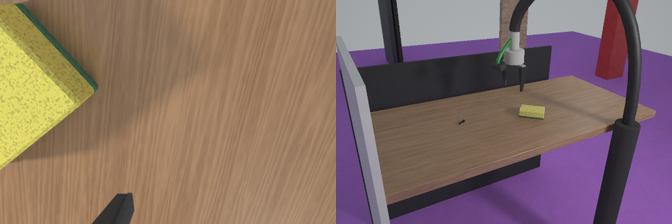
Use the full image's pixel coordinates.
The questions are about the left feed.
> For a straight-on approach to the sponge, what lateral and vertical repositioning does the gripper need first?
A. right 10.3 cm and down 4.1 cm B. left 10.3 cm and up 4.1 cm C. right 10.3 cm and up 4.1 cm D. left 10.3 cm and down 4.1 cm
B.
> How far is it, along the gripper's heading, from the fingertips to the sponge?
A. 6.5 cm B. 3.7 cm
B.
